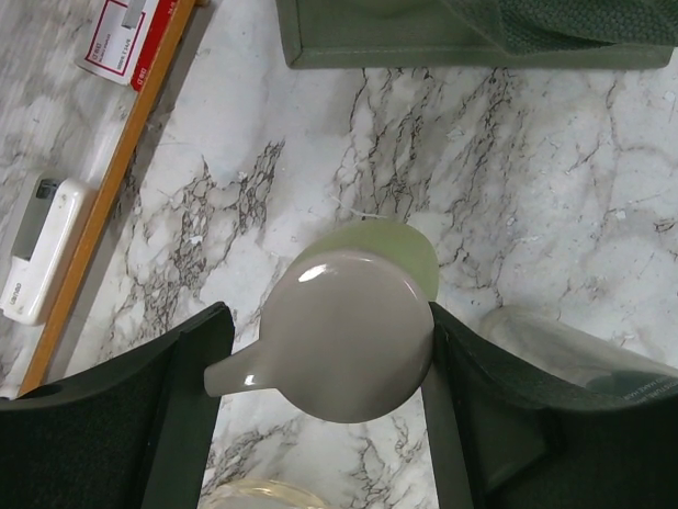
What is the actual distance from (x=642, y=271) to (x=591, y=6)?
215 millimetres

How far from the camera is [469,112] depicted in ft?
0.944

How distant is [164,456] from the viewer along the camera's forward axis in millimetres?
83

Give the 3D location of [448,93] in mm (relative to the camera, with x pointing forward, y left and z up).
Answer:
(288, -73, 108)

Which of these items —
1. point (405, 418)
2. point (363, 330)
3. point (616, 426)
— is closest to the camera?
point (616, 426)

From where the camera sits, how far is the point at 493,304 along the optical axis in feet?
0.961

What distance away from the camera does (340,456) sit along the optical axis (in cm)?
30.5

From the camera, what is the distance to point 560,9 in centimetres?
13.3

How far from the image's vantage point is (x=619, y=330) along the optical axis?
0.944 ft

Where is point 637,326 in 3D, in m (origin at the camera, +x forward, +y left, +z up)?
(0.287, -0.203, -0.049)

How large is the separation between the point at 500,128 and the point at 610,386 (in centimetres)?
18.7

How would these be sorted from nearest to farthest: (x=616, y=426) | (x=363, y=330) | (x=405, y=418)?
1. (x=616, y=426)
2. (x=363, y=330)
3. (x=405, y=418)

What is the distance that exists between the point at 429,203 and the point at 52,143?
0.889 feet

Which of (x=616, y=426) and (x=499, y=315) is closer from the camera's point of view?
(x=616, y=426)

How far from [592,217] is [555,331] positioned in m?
0.105

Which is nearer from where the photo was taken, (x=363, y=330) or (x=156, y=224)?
(x=363, y=330)

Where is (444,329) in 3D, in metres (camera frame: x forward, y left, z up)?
(0.113, -0.028, -0.020)

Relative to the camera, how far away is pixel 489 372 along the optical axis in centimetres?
8.4

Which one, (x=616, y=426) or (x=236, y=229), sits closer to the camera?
(x=616, y=426)

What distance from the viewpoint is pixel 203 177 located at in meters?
0.302

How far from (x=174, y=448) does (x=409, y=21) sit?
0.876 feet

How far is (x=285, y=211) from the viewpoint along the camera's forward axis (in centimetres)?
29.9

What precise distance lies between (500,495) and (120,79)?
1.020 feet
